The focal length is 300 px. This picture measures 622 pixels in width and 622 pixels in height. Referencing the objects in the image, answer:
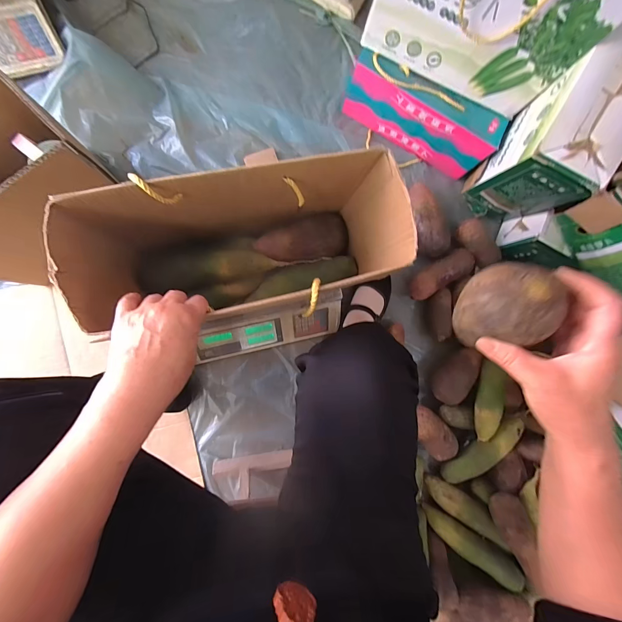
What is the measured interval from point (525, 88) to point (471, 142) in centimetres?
11.5

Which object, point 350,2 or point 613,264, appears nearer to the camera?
point 613,264

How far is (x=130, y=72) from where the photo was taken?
0.643 m

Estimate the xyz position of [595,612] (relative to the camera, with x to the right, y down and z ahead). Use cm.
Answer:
(23.5, 24.9, 25.0)

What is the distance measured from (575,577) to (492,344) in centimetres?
21.3

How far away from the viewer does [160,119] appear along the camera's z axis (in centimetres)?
66.1

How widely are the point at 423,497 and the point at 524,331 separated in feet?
2.098

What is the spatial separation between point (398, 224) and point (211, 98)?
1.938ft

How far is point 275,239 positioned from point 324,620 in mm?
468

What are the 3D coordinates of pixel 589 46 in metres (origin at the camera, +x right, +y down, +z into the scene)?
(0.440, -0.417, 0.478)

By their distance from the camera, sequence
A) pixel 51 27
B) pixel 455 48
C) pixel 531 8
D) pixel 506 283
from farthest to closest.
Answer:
pixel 51 27
pixel 455 48
pixel 531 8
pixel 506 283

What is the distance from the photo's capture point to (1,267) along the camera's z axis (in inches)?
20.34

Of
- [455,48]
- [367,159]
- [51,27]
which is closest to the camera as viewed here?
[367,159]

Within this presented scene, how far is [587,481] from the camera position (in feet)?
0.805

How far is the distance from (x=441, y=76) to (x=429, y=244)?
0.327m

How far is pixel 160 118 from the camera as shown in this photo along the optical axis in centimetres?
66.1

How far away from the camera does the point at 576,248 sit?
0.624 m

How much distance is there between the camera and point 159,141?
66.5 cm

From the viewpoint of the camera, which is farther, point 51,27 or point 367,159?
point 51,27

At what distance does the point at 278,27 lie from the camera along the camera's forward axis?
2.329 ft

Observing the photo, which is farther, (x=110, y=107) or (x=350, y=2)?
(x=350, y=2)

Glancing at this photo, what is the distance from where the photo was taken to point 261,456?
25.63 inches

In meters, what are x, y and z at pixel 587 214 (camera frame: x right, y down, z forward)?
(0.581, -0.203, 0.638)
